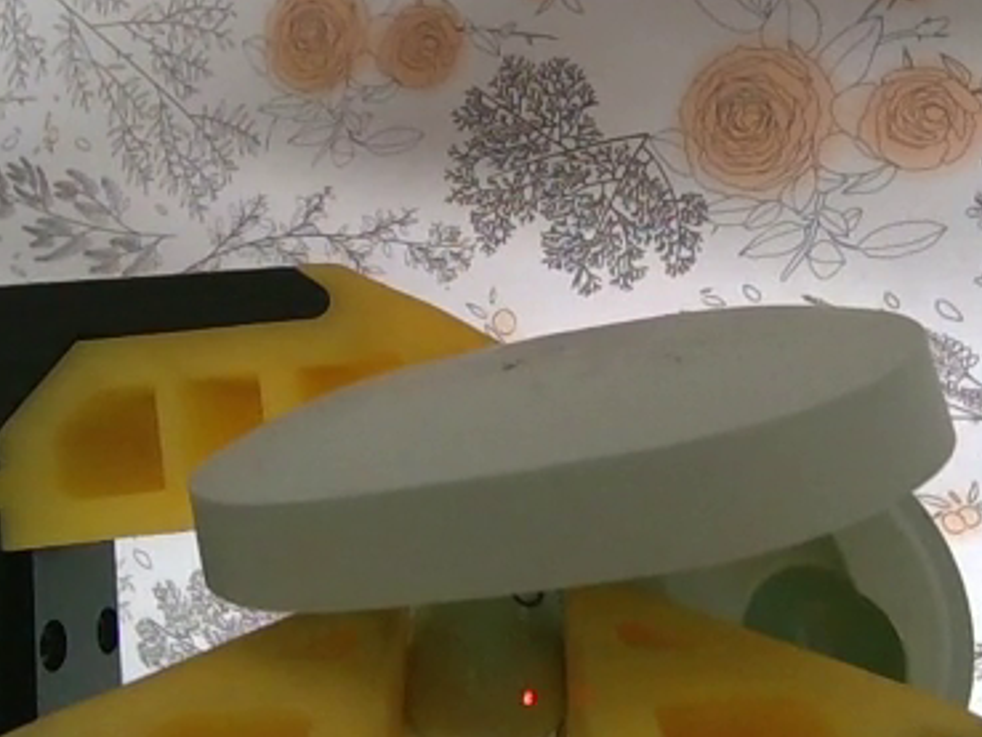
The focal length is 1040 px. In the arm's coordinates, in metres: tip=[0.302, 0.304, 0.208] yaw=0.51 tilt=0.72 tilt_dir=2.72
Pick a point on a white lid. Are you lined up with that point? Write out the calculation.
White lid: pixel (695, 437)
Spot straight below the gripper: (484, 631)
Gap right in the image ≈ 0.027 m
Gap up in the image ≈ 0.019 m
Image right, in the arm's axes = (cos(yaw), sin(yaw)) = (cos(0.51), sin(0.51)) = (0.873, 0.488)
Image up, in the arm's axes = (-sin(yaw), cos(yaw)) = (-0.488, 0.873)
Move = gap right × image right + gap up × image up = 0.027 × (0.873, 0.488) + 0.019 × (-0.488, 0.873) = (0.014, 0.030) m
Target = tip + move = (0.302, 0.304) + (0.014, 0.030) = (0.316, 0.334) m
Length of the move = √(0.014² + 0.030²) = 0.033 m
Lined up (within 0.02 m)? 0.033 ≥ 0.02, so no
